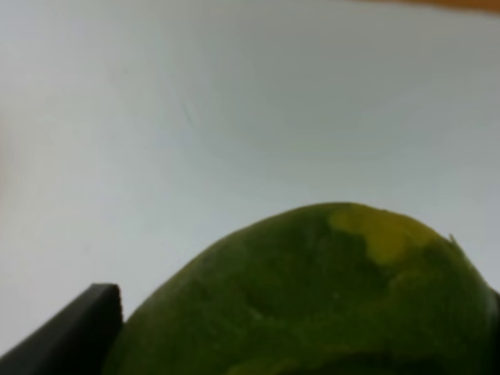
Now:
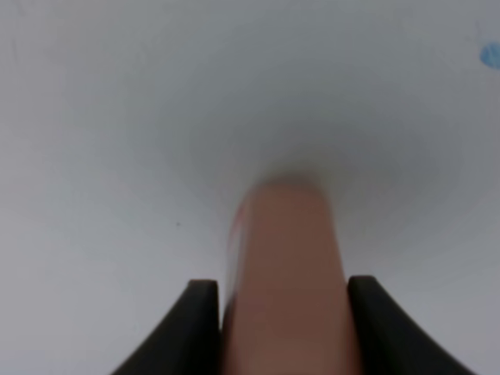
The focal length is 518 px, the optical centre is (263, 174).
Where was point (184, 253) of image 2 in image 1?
out of view
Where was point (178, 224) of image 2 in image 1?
out of view
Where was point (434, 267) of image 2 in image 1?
out of view
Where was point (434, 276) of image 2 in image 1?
out of view
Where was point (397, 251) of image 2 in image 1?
out of view
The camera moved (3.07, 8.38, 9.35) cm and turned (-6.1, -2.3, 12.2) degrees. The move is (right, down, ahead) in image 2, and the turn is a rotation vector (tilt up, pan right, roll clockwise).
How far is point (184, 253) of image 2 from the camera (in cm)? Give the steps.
Match in image 1: out of view, so can't triangulate
Depth by eye ~ 16.5 cm
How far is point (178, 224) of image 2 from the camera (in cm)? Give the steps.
Match in image 1: out of view, so can't triangulate
Depth by eye ~ 16.2 cm
